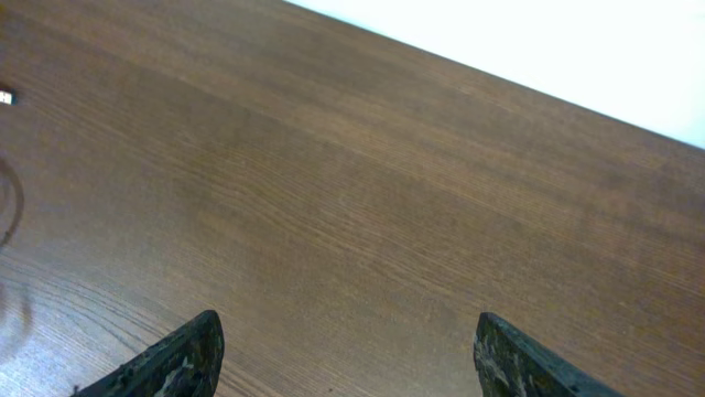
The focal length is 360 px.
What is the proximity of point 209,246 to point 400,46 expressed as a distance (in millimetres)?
305

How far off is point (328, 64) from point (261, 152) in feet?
0.426

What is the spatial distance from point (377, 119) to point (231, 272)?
0.218 meters

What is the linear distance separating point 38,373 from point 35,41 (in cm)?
38.8

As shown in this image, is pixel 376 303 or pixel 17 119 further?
pixel 17 119

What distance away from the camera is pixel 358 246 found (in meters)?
0.351

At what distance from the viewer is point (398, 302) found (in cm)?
33.4

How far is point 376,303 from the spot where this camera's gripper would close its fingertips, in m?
0.249

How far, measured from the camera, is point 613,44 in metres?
0.305

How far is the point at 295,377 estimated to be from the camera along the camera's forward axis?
319 mm

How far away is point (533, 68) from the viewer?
366 millimetres

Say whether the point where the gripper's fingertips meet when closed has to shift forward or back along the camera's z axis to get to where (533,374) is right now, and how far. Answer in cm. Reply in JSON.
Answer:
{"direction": "back", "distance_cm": 3.0}

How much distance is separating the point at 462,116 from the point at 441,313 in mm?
206

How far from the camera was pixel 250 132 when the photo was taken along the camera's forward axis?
1.283 feet

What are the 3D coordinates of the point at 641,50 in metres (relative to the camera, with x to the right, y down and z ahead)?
(0.246, -0.124, 0.298)

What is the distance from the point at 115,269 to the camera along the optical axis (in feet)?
1.163

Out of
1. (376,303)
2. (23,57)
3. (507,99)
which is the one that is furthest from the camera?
(23,57)

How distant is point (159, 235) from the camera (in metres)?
0.363

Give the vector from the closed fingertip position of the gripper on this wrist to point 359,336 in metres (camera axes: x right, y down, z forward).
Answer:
(0.010, 0.092, 0.232)

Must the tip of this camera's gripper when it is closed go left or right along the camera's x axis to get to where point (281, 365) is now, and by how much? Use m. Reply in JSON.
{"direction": "left", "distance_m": 0.061}

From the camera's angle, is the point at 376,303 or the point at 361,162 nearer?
the point at 376,303

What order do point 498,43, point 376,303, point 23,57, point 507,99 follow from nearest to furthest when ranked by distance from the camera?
point 376,303
point 498,43
point 507,99
point 23,57

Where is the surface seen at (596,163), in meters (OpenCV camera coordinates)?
(0.254, -0.035, 0.364)

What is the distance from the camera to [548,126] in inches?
14.89

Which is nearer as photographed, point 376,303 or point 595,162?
point 376,303

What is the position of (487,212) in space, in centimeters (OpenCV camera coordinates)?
(13.7, 1.4, 35.4)

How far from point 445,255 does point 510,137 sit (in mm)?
146
